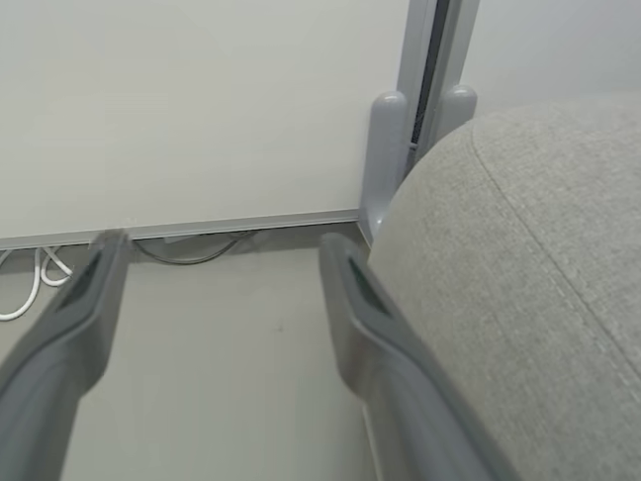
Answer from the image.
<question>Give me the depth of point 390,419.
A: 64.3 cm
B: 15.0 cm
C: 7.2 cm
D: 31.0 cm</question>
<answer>C</answer>
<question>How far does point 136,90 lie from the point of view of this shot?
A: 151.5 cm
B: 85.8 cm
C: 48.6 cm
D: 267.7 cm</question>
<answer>C</answer>
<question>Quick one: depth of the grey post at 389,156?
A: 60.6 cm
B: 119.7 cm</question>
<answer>A</answer>
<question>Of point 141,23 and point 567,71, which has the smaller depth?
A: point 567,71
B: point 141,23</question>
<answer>B</answer>
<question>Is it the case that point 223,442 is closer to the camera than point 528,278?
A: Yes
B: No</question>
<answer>B</answer>
